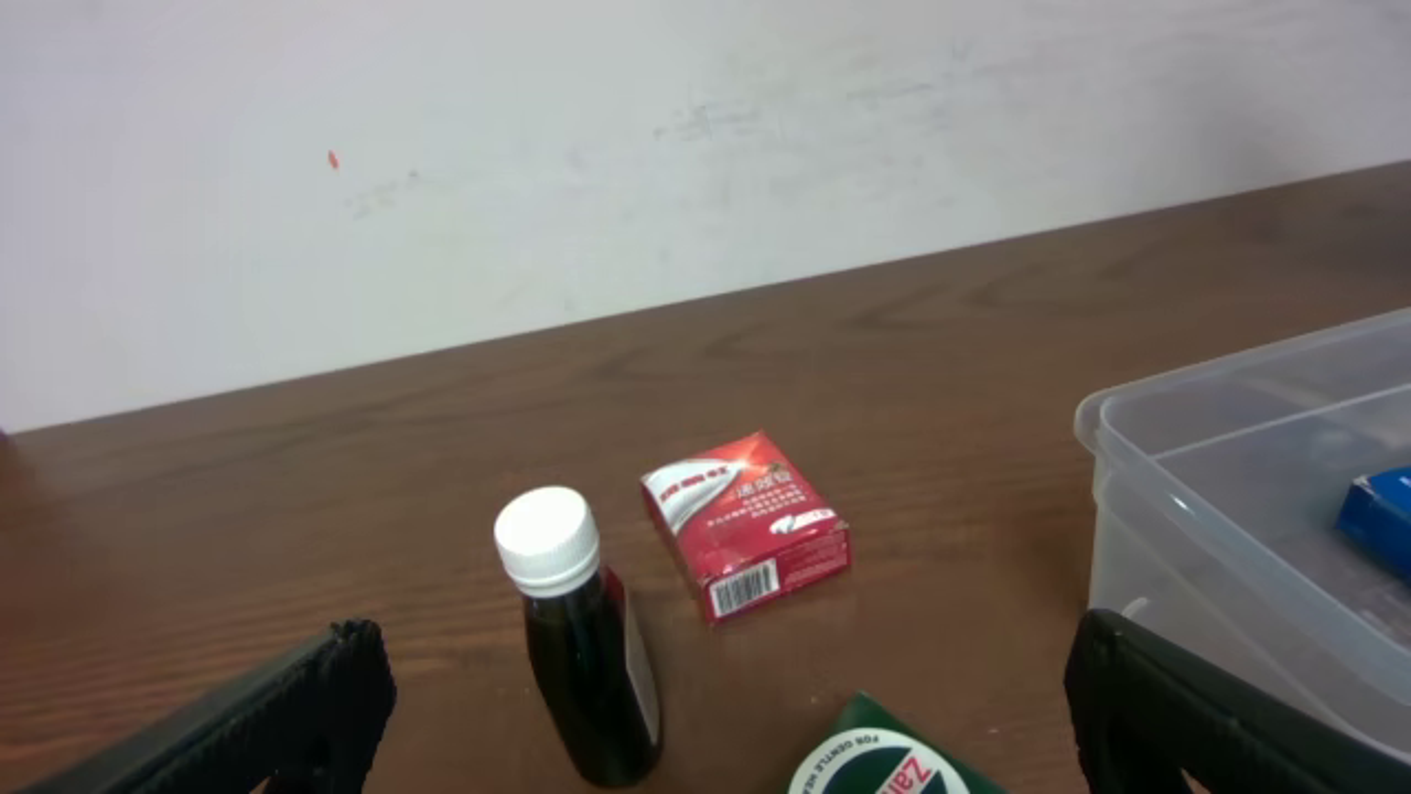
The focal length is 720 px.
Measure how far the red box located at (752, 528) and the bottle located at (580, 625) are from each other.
Roughly 10.9 cm
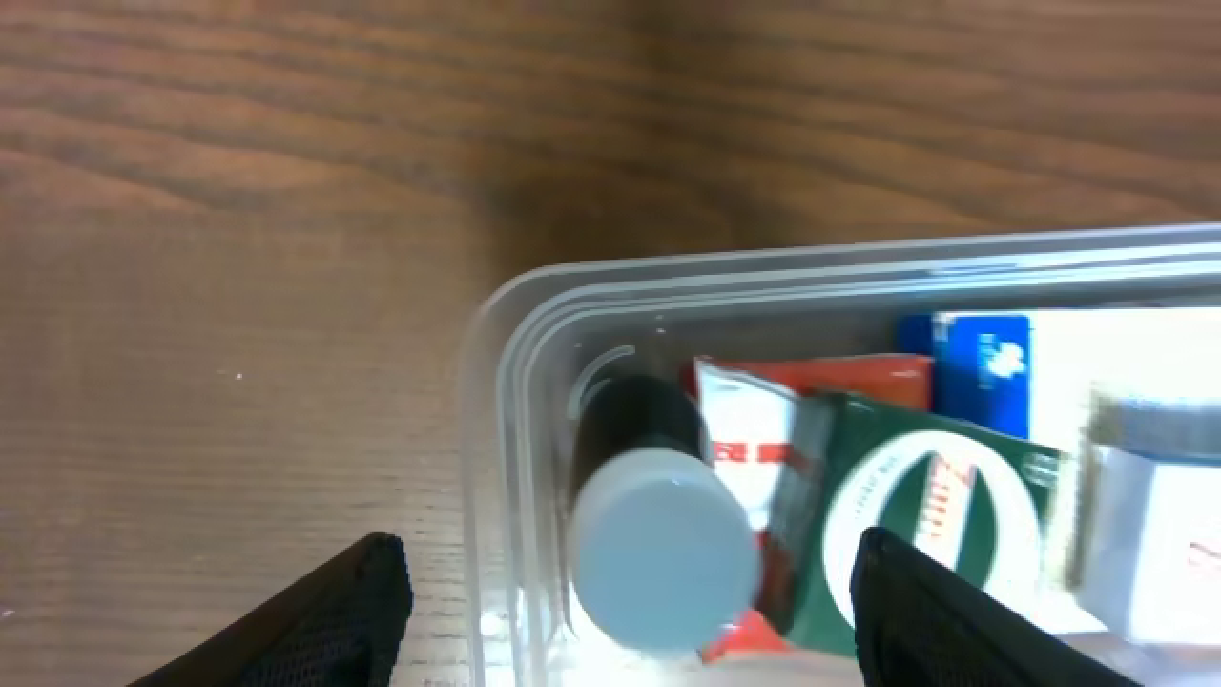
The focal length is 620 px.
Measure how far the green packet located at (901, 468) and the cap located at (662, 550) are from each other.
Roughly 9.0 cm
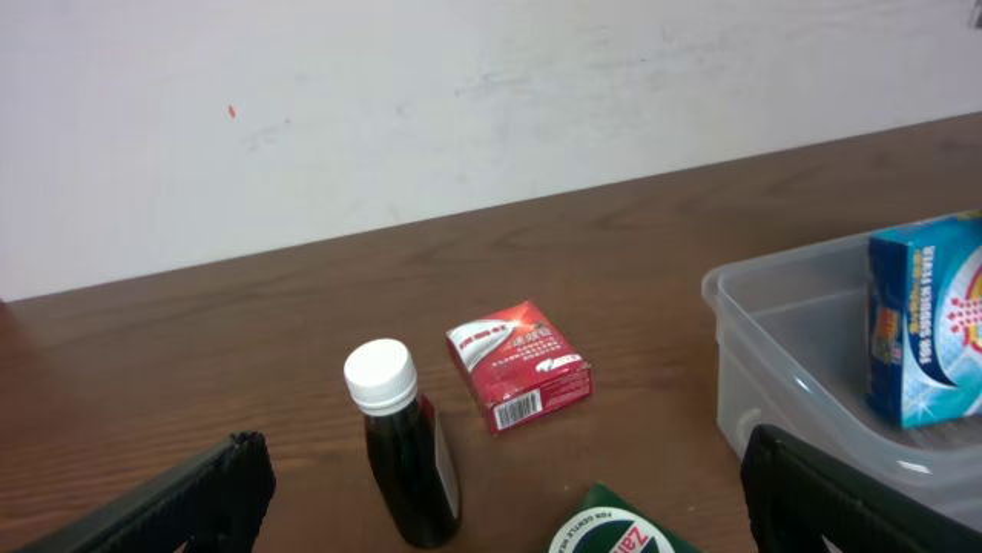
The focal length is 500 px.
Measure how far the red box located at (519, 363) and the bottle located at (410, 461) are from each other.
Roughly 10.8 cm
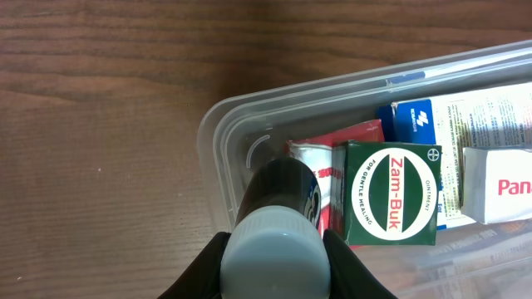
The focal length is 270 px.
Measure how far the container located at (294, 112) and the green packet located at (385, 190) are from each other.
Roughly 9.5 cm
